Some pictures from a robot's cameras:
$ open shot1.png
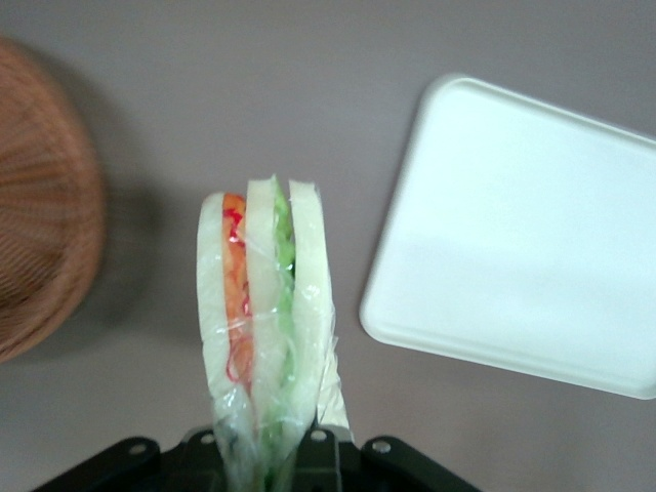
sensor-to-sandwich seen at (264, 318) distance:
12.6cm
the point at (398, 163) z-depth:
37.7cm
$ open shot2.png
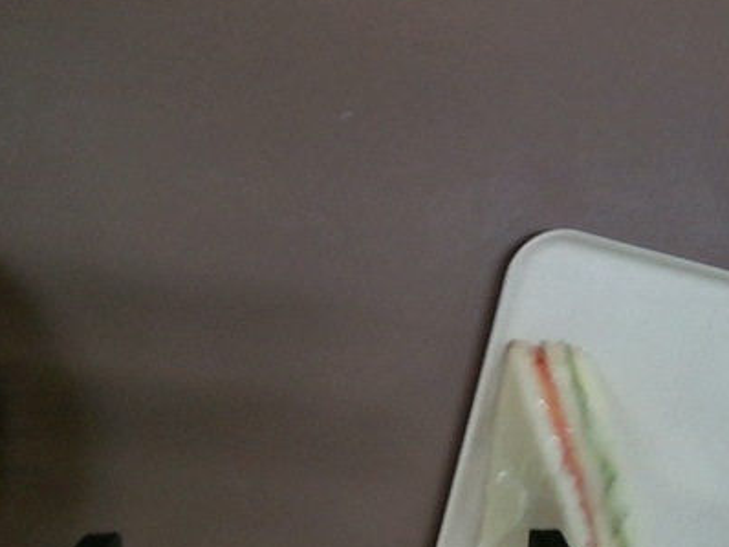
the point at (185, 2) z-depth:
41.2cm
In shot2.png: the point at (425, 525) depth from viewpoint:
41.5cm
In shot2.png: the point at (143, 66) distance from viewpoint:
41.3cm
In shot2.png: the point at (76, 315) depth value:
41.4cm
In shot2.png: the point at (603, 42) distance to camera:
41.3cm
